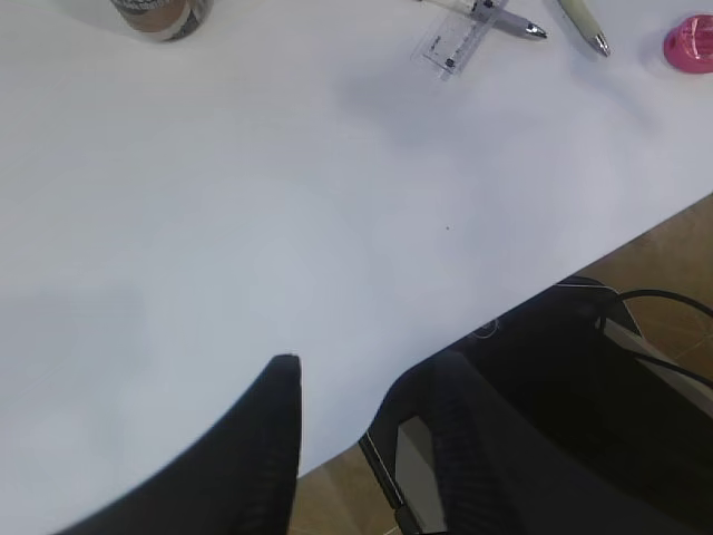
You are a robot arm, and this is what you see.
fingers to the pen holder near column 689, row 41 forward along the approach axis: 30.2 cm
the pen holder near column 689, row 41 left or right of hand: right
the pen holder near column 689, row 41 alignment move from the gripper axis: right 22.2 cm, up 7.0 cm
